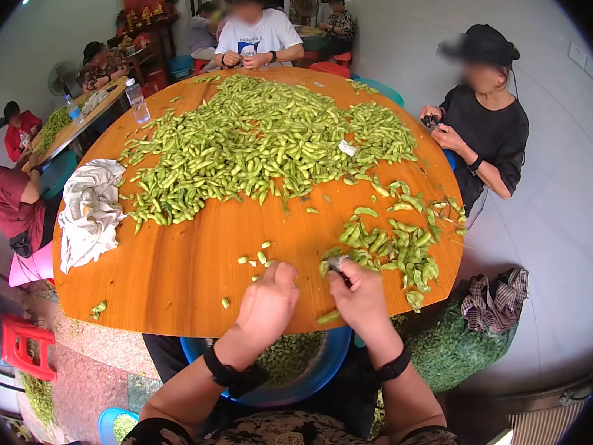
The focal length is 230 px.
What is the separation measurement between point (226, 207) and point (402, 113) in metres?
0.75

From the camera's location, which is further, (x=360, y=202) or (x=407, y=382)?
(x=360, y=202)

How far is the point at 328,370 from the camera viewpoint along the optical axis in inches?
17.78

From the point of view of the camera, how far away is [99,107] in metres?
0.84

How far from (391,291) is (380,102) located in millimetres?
747

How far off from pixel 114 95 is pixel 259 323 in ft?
5.13

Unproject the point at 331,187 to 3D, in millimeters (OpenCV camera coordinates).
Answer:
(77, -76, 493)

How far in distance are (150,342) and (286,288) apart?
1.312 ft

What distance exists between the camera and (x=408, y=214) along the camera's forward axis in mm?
467

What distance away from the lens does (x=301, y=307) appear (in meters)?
0.35

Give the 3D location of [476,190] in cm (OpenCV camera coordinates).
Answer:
(73.8, -12.8, 71.1)

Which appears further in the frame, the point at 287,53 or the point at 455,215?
the point at 287,53

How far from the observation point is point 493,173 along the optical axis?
554 millimetres

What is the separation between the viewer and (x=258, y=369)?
302 millimetres

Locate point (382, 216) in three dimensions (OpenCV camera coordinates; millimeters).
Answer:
(182, -12, 457)

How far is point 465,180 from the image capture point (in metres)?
0.72

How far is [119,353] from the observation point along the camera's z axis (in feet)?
2.58

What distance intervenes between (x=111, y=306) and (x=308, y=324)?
373 millimetres

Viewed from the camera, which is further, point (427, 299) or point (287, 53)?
point (287, 53)

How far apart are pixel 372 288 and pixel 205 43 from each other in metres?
2.78

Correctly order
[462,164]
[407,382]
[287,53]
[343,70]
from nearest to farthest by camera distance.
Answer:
1. [407,382]
2. [462,164]
3. [287,53]
4. [343,70]

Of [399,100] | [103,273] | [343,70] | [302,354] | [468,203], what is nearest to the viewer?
[103,273]

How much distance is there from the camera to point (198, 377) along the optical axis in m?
0.24
